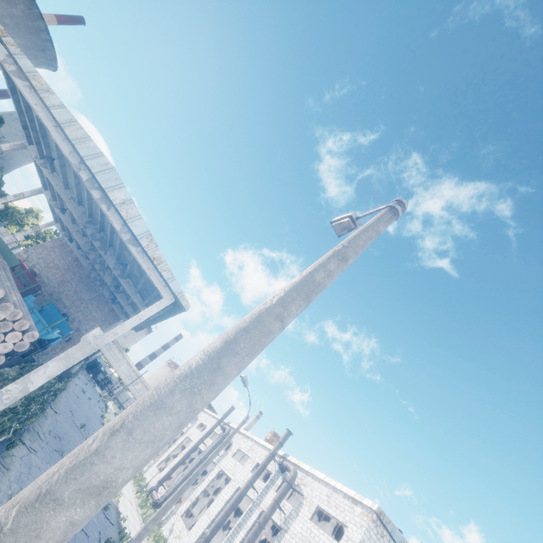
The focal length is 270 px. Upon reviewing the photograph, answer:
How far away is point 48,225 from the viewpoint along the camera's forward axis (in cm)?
2745

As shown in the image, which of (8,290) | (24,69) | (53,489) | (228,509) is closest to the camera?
(53,489)

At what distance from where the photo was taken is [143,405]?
189cm

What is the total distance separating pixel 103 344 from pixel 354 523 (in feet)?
61.4

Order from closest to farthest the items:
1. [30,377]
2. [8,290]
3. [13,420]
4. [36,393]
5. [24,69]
1. [8,290]
2. [30,377]
3. [24,69]
4. [13,420]
5. [36,393]

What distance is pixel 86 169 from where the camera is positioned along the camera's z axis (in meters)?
12.1

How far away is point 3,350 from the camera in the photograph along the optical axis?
7.15 m

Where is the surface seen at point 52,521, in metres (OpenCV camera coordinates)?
(-1.18, 1.35, 1.47)

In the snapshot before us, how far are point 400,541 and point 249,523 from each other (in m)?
11.0

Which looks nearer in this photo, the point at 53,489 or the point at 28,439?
the point at 53,489

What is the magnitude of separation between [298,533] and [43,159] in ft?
98.3

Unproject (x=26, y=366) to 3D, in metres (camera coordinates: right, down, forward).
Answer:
(-17.23, 6.66, 19.11)

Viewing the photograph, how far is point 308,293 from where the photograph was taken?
2836mm

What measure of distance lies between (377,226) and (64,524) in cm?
404

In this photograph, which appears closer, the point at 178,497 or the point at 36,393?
the point at 178,497

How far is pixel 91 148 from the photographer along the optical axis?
12.0m

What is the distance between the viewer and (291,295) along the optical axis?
2734 mm

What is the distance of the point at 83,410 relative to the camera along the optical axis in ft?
98.6

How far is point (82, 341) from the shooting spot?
10.6 metres

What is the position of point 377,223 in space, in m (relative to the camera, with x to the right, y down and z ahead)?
(1.51, -0.68, 3.86)

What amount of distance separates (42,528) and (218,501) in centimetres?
3125

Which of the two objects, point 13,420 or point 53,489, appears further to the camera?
point 13,420

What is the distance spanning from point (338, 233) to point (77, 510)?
258 inches
